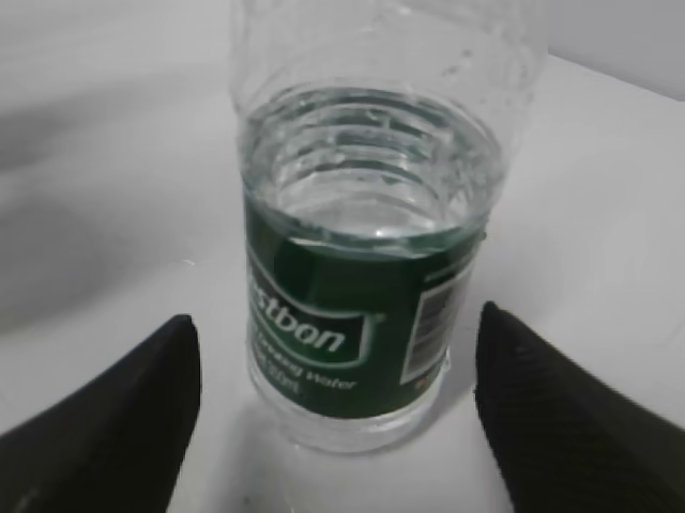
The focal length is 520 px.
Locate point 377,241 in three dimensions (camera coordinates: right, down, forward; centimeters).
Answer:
(0.6, 0.1, 9.7)

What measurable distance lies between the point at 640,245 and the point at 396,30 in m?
0.275

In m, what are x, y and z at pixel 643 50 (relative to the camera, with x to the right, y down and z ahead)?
(0.203, -0.127, 0.360)

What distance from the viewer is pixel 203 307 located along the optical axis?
18.8 cm

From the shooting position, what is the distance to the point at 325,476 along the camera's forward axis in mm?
143

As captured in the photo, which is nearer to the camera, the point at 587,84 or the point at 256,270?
the point at 256,270

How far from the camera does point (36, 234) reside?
0.696 feet

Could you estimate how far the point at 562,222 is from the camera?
0.239 m

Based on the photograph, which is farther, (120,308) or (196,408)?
(120,308)

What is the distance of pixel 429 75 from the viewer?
1.186 ft

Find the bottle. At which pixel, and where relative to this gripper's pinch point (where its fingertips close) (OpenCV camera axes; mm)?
[363, 268], offset (5, -19, -24)

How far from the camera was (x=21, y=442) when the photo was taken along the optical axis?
70mm

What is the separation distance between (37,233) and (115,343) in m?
0.072

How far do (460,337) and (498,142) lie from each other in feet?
0.484

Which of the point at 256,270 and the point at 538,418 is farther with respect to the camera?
the point at 256,270

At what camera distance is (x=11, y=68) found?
329mm

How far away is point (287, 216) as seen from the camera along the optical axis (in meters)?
0.101

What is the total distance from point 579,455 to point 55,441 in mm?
73
